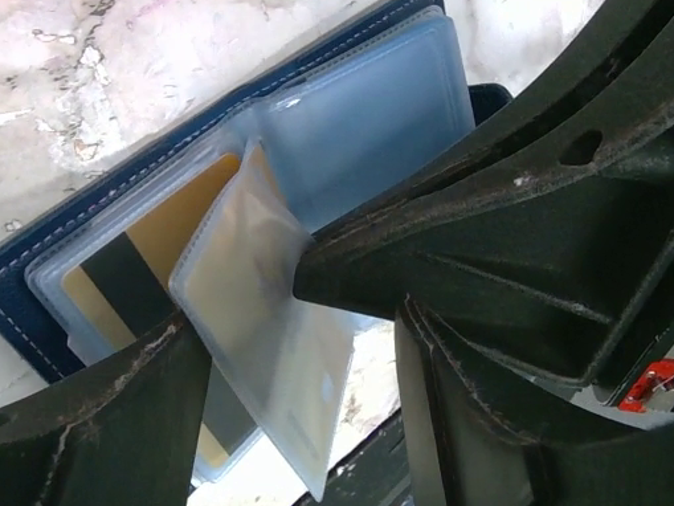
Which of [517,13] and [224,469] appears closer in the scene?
[224,469]

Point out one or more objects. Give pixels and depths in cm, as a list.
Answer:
- striped gold card [171,228]: 14.5 cm

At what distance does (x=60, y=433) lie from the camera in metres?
0.066

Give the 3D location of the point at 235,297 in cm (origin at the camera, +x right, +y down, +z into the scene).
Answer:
(-2.4, 1.0, 13.3)

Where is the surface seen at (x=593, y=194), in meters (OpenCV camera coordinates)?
(0.056, -0.013, 0.124)

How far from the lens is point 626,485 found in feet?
0.142

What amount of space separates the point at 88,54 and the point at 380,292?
9.1 cm

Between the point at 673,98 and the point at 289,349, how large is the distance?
0.106 metres

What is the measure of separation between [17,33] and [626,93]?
125mm

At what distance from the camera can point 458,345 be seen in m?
0.110

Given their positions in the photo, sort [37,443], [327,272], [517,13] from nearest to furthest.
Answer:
[37,443], [327,272], [517,13]

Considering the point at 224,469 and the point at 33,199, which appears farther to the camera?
the point at 224,469

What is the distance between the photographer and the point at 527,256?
13.9 centimetres

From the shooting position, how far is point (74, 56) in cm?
12.7

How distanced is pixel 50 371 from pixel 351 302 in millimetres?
77

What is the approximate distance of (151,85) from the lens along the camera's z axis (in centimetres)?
14.1

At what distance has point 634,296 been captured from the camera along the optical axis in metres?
0.126

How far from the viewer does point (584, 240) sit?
0.133 m
